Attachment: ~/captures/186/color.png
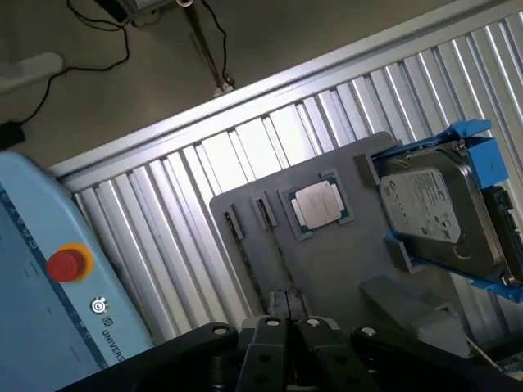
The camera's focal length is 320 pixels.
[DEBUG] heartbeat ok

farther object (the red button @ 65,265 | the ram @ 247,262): the ram
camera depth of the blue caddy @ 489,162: 7.5 inches
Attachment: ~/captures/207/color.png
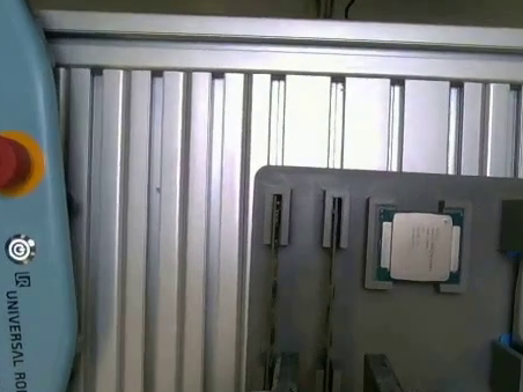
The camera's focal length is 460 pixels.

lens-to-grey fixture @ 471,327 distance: 11.1 inches
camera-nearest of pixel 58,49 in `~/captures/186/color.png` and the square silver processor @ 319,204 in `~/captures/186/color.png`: the square silver processor @ 319,204 in `~/captures/186/color.png`
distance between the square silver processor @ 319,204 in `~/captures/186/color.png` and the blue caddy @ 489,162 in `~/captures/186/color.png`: 6.4 inches
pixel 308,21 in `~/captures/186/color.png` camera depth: 47.3 inches
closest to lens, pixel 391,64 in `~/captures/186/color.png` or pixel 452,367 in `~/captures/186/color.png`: pixel 452,367 in `~/captures/186/color.png`
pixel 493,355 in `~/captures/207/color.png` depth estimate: 10.9 inches
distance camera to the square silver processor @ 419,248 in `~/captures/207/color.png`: 10.8 inches
